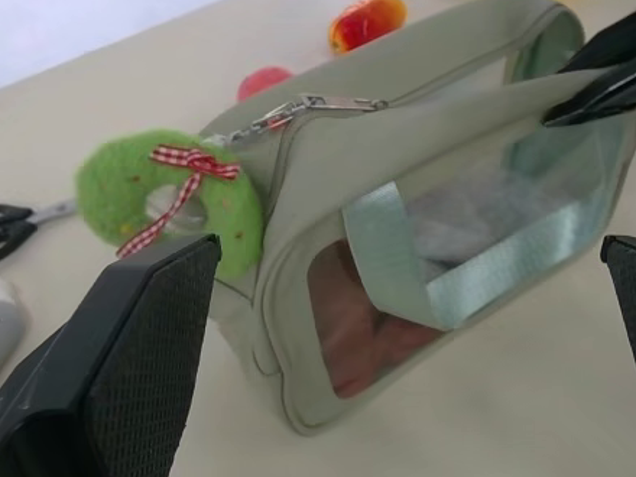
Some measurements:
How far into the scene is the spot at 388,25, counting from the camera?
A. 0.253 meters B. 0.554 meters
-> B
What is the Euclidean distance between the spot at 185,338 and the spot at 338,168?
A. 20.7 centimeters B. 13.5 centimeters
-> B
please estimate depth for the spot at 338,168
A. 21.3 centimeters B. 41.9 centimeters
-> A
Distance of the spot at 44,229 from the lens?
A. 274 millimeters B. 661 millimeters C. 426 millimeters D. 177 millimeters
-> C
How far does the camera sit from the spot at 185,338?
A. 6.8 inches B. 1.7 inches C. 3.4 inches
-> C
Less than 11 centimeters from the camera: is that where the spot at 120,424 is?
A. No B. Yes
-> B
